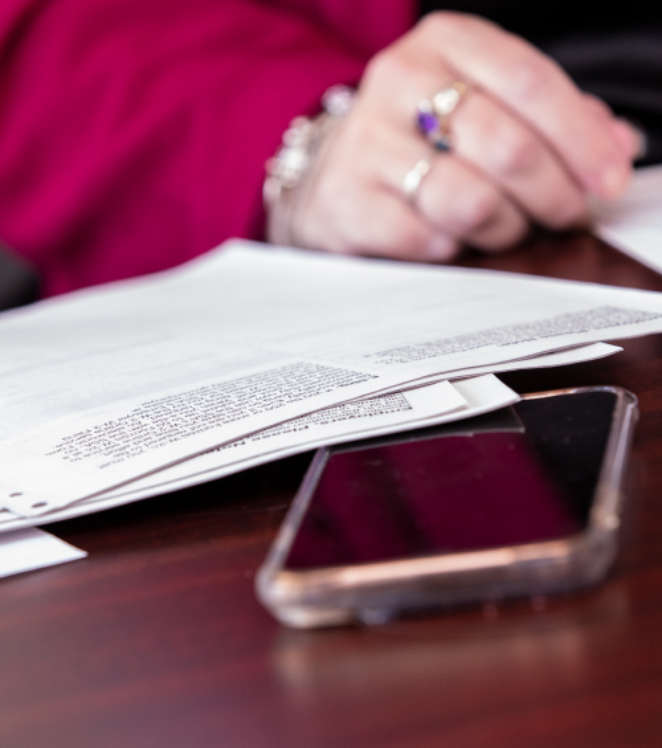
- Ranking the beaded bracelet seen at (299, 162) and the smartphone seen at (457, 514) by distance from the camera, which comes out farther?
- the beaded bracelet
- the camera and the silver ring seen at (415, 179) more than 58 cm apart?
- no
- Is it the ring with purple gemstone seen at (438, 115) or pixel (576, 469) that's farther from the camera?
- the ring with purple gemstone seen at (438, 115)
